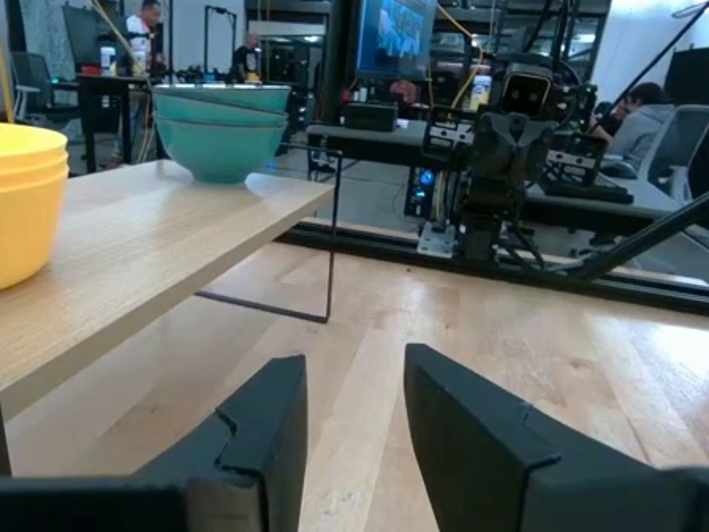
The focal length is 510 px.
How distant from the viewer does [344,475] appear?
0.351m

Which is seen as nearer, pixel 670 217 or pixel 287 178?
pixel 287 178

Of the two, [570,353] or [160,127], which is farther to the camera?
[570,353]

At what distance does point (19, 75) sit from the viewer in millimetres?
3927

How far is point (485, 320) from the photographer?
0.641 metres

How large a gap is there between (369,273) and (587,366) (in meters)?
0.317

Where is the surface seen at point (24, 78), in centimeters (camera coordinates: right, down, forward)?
(-270.2, -154.0, 393.5)

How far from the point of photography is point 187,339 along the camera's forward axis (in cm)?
50.6

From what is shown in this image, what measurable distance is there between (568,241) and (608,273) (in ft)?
0.543

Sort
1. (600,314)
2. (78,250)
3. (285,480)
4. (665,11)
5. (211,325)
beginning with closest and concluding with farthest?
(285,480) → (78,250) → (211,325) → (600,314) → (665,11)

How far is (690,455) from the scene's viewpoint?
1.404 feet

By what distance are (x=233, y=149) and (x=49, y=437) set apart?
0.874 ft

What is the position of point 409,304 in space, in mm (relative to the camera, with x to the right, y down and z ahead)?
(67, 49, 658)

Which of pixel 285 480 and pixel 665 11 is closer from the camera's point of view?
pixel 285 480

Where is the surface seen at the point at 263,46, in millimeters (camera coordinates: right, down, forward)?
(-728, -1737, 4020)

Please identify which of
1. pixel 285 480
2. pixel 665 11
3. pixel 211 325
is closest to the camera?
pixel 285 480

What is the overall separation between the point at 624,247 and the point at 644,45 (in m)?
3.975

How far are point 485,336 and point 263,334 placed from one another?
0.250 m

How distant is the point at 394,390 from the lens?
464mm

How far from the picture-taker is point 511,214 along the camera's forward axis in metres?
0.746

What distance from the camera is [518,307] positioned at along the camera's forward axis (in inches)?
27.40

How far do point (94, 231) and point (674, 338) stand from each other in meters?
0.661

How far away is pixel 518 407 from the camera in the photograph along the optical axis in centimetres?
7.7
